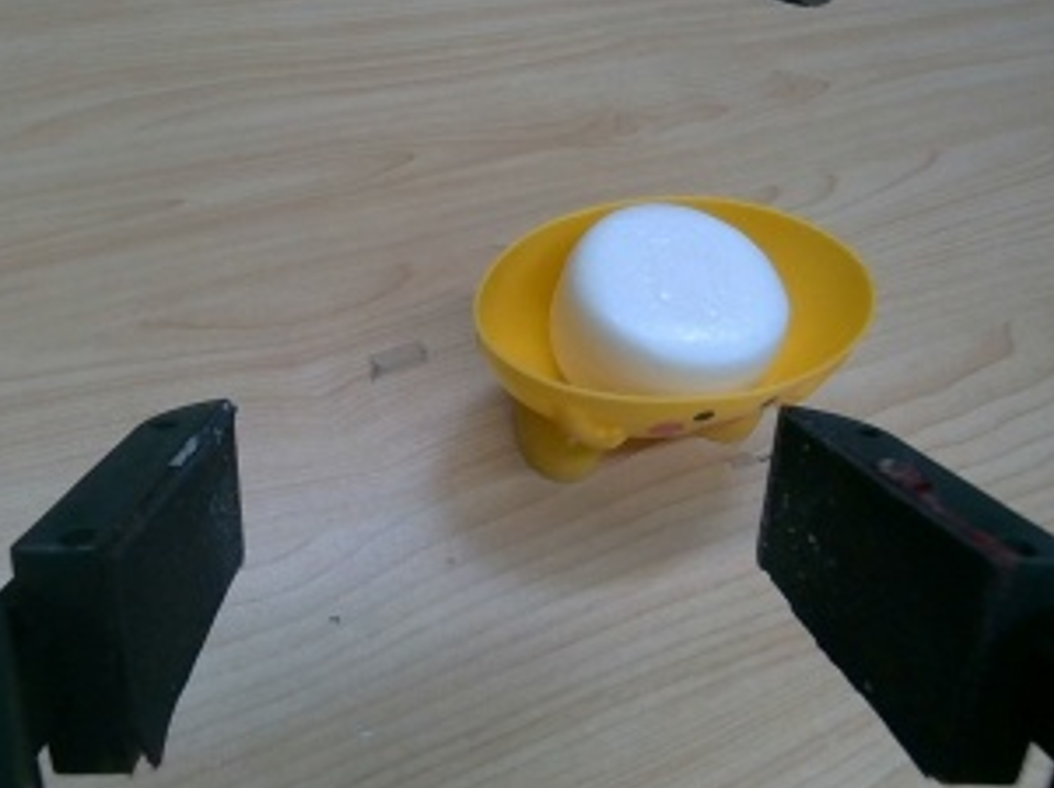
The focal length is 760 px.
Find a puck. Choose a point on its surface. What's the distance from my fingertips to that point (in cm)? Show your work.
Where the fingertips would meet: pixel (492, 457), depth ≈ 11.4 cm
Puck: pixel (667, 299), depth ≈ 20.8 cm
Ahead = object depth - fingertip depth = 20.8 - 11.4 = 9.4 cm
Right of the fingertips ≈ 5.6 cm
Down from the fingertips ≈ -3.7 cm
Distance = √(ahead² + right² + down²) = √(9.4² + 5.6² + (-3.7)²) = 11.6 cm
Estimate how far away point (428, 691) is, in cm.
20.7
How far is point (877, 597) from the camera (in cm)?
7.8
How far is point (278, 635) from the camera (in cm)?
21.1
